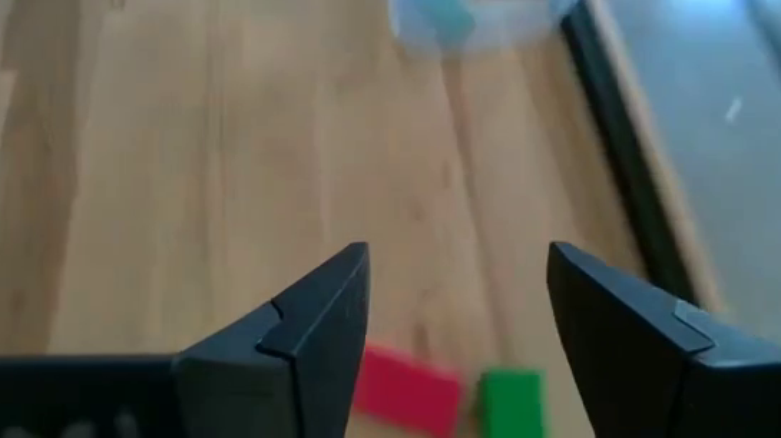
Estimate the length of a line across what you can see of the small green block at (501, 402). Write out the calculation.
Real size ≈ 3.2 cm
Edge pixels: (477, 402), (543, 402)
Size in pixels = 543 − 477 = 66 px
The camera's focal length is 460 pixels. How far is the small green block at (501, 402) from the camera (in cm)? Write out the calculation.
Distance from the camera = focal length × real size / size in pixels = 460 × 3.2 / 66 = 22.3 cm
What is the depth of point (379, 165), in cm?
28.7
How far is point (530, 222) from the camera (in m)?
0.285
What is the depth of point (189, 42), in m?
0.307
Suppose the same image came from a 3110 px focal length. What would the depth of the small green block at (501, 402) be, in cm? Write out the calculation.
Distance from the camera = focal length × real size / size in pixels = 3110 × 3.2 / 66 = 150.8 cm
